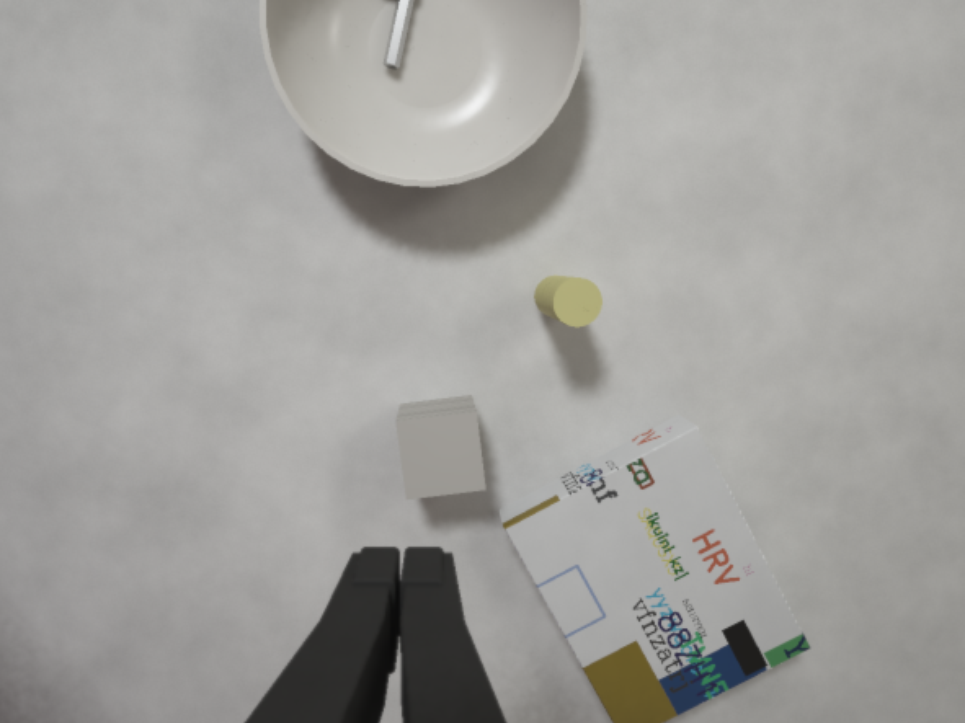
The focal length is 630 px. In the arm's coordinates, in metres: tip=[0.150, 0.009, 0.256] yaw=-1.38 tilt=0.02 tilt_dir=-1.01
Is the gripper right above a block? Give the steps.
Block: at (440, 447)
Spot straight below the gripper: (421, 393)
Error right in the picture ≈ 0.011 m
Error up in the picture ≈ -0.019 m
Picture right, in the arm's axes = (cos(yaw), sin(yaw)) = (cos(-1.38), sin(-1.38)) = (0.190, -0.982)
Picture up, in the arm's axes = (-sin(yaw), cos(yaw)) = (0.982, 0.190)
Move = error right × picture right + error up × picture up = 0.011 × (0.190, -0.982) + (-0.019) × (0.982, 0.190) = (-0.017, -0.014) m
Goal = tip + move = (0.150, 0.009) + (-0.017, -0.014) = (0.133, -0.005) m
Distance to move = √((-0.017)² + (-0.014)²) = 0.022 m
Lined up (within 0.02 m)? 0.022 ≥ 0.02, so no
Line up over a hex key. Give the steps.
Hex key: at (399, 15)
Spot straight below the gripper: (421, 393)
Error right in the picture ≈ -0.011 m
Error up in the picture ≈ 0.197 m
Picture right, in the arm's axes = (cos(yaw), sin(yaw)) = (cos(-1.38), sin(-1.38)) = (0.190, -0.982)
Picture up, in the arm's axes = (-sin(yaw), cos(yaw)) = (0.982, 0.190)
Move = error right × picture right + error up × picture up = -0.011 × (0.190, -0.982) + 0.197 × (0.982, 0.190) = (0.191, 0.048) m
Goal = tip + move = (0.150, 0.009) + (0.191, 0.048) = (0.341, 0.057) m
Distance to move = √(0.191² + 0.048²) = 0.197 m
Lined up before the move (within 0.02 m)? 0.197 ≥ 0.02, so no
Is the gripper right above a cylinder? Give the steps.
Cylinder: at (569, 299)
Spot straight below the gripper: (421, 393)
Error right in the picture ≈ 0.070 m
Error up in the picture ≈ 0.056 m
Picture right, in the arm's axes = (cos(yaw), sin(yaw)) = (cos(-1.38), sin(-1.38)) = (0.190, -0.982)
Picture up, in the arm's axes = (-sin(yaw), cos(yaw)) = (0.982, 0.190)
Move = error right × picture right + error up × picture up = 0.070 × (0.190, -0.982) + 0.056 × (0.982, 0.190) = (0.068, -0.058) m
Goal = tip + move = (0.150, 0.009) + (0.068, -0.058) = (0.218, -0.049) m
Distance to move = √(0.068² + (-0.058)²) = 0.089 m
Lined up (within 0.02 m)? 0.089 ≥ 0.02, so no
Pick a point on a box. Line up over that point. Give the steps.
Box: at (653, 576)
Spot straight below the gripper: (421, 393)
Error right in the picture ≈ 0.125 m
Error up in the picture ≈ -0.094 m
Picture right, in the arm's axes = (cos(yaw), sin(yaw)) = (cos(-1.38), sin(-1.38)) = (0.190, -0.982)
Picture up, in the arm's axes = (-sin(yaw), cos(yaw)) = (0.982, 0.190)
Move = error right × picture right + error up × picture up = 0.125 × (0.190, -0.982) + (-0.094) × (0.982, 0.190) = (-0.069, -0.141) m
Goal = tip + move = (0.150, 0.009) + (-0.069, -0.141) = (0.081, -0.132) m
Distance to move = √((-0.069)² + (-0.141)²) = 0.157 m
Lined up before the move (within 0.02 m)? 0.157 ≥ 0.02, so no
